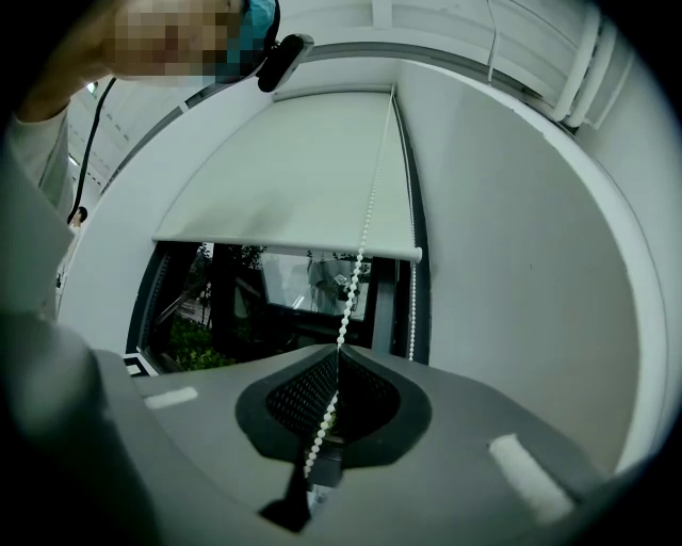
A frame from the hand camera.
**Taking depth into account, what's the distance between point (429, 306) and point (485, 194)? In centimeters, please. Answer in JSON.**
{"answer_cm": 16.5}

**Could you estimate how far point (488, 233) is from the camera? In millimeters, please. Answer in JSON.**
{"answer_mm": 111}

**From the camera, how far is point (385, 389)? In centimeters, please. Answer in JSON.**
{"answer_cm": 6.3}

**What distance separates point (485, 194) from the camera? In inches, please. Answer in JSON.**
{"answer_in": 4.4}

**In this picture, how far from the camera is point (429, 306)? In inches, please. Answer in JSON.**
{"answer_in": 8.7}

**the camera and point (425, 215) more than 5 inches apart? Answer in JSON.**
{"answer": true}

